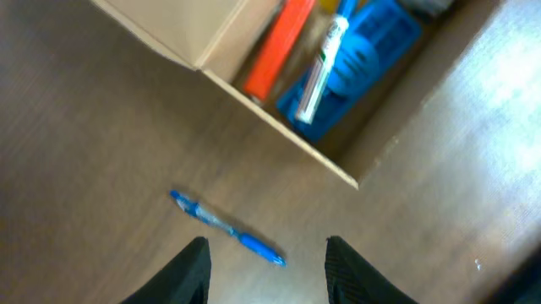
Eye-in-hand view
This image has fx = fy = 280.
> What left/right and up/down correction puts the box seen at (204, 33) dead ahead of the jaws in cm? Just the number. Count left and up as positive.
[+4.3, +6.4]
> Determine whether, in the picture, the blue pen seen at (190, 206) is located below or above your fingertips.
Above
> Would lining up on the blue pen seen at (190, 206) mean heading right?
No
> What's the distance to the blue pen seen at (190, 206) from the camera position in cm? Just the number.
28.8
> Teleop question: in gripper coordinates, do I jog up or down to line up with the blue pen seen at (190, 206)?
down
